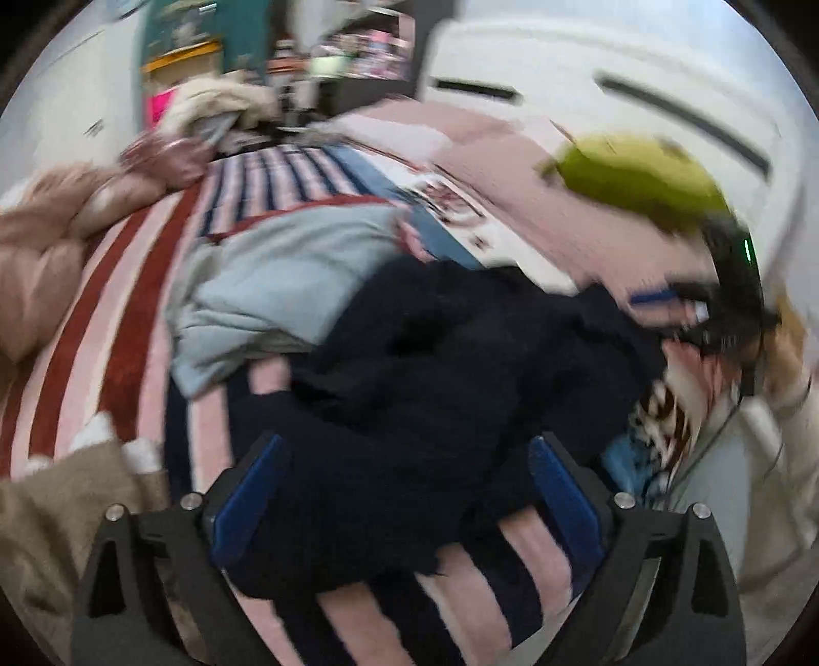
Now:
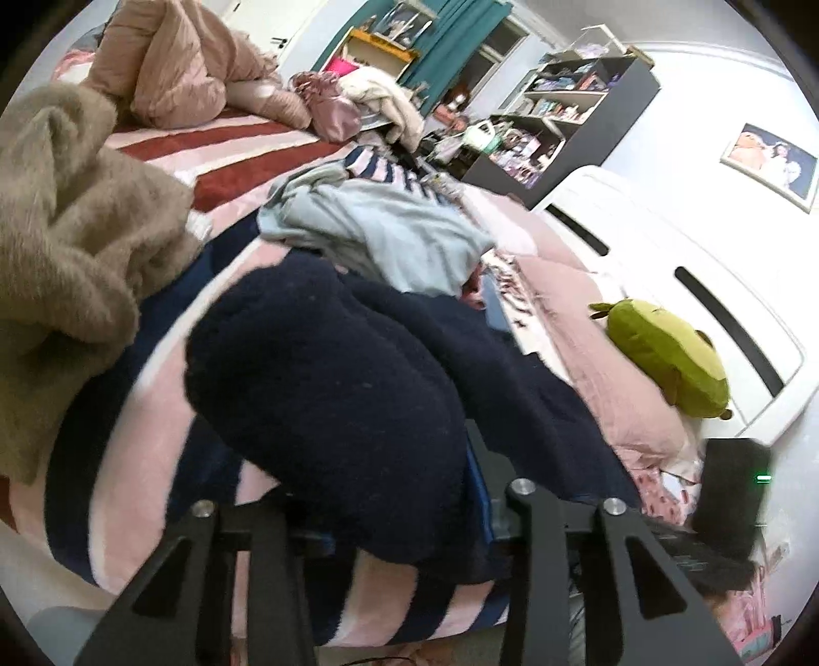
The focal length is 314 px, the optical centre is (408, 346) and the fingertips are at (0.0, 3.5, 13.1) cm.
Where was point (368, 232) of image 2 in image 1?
[270, 314]
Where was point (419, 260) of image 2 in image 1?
[340, 296]
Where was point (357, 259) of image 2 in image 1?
[280, 343]
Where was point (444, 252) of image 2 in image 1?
[353, 269]
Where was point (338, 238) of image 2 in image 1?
[249, 342]
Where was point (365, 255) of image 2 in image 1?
[284, 335]
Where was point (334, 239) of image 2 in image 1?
[247, 345]
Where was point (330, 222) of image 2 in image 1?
[234, 333]
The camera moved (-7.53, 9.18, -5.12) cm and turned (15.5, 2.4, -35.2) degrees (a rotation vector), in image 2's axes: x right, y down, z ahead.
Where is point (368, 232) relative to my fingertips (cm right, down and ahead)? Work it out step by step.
Same point in image 1: (270, 314)
Lens distortion: small
Corrected for the turn = (270, 314) rotated by (-15.5, -2.4, 35.2) degrees = (277, 317)
Disparity in x = 277 − 368 = -91 px
Pixels from centre = 277 − 408 = -131 px
Depth = (focal length × move right − pixels from centre × move ahead) ÷ disparity = (314 × (-7.53) − (-131) × (-5.12)) ÷ (-91) = (-2364.42 − 670.72) ÷ (-91) = -3035.14 ÷ (-91) = 33.4 cm
Right of the camera ≈ -4.4 cm
Down from the camera ≈ -12.7 cm
Offset = (right, down, depth) − fingertips = (-4.4, -12.7, 33.4) − (0.0, 3.5, 13.1) = (-4.4, -16.2, 20.3) cm
Between the fingers? no
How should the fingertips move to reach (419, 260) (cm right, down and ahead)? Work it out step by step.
Same point in image 1: (340, 296)
Lens distortion: small
Corrected for the turn = (340, 296) rotated by (-15.5, -2.4, 35.2) degrees = (344, 343)
Disparity in y = 343 − 260 = 83 px
Pixels from centre = 343 − 346 = -3 px
Depth = (focal length × move down − pixels from centre × move ahead) ÷ disparity = (314 × 9.18 − (-3) × (-5.12)) ÷ 83 = (2882.52 − 15.36) ÷ 83 = 2867.16 ÷ 83 = 34.5 cm
Right of the camera ≈ 1.3 cm
Down from the camera ≈ -9.6 cm
Offset = (right, down, depth) − fingertips = (1.3, -9.6, 34.5) − (0.0, 3.5, 13.1) = (1.3, -13.1, 21.4) cm
Between the fingers? no
